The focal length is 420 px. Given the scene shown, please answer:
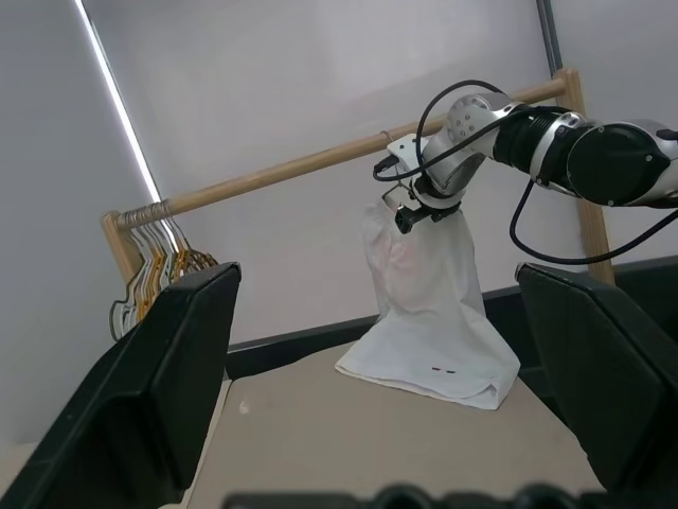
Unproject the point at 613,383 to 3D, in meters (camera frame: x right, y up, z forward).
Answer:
(0.046, -0.022, 0.070)

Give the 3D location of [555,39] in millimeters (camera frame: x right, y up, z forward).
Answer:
(512, 511, 977)

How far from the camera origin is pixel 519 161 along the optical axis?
0.379 metres

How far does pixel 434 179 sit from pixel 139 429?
450 millimetres

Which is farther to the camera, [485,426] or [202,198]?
[202,198]

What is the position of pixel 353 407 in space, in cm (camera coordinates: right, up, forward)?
(1.8, -19.4, 53.3)

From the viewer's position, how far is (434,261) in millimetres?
598

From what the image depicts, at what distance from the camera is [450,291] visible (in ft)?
1.971

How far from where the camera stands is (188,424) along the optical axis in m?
0.071

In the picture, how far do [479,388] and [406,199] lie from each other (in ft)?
0.815

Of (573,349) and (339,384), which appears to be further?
(339,384)

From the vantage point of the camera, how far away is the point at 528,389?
0.466 metres

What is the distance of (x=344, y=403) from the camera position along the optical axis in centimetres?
54.9

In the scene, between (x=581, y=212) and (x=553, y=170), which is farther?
(x=581, y=212)

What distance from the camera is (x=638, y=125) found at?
0.980ft

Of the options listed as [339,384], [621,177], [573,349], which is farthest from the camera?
[339,384]

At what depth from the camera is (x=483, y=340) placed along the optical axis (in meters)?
0.557

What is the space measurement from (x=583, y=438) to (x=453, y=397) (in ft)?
1.452

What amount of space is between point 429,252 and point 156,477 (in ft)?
1.811

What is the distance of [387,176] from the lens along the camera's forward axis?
54.1cm

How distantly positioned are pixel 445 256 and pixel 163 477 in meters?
0.547

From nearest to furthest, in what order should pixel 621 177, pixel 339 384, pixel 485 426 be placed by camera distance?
pixel 621 177
pixel 485 426
pixel 339 384

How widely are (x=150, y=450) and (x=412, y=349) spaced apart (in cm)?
58.7
